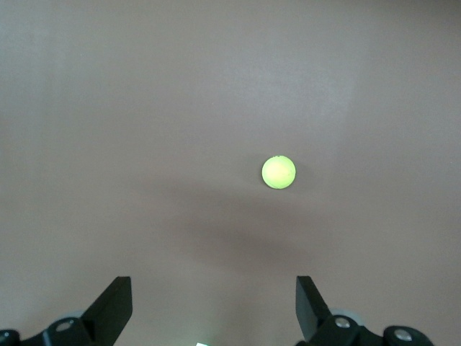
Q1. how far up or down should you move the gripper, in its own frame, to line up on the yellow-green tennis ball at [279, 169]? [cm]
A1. 4.2cm up

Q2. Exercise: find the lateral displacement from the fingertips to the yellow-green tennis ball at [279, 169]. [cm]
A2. 9.9cm right

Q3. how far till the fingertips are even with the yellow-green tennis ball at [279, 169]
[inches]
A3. 14.9in

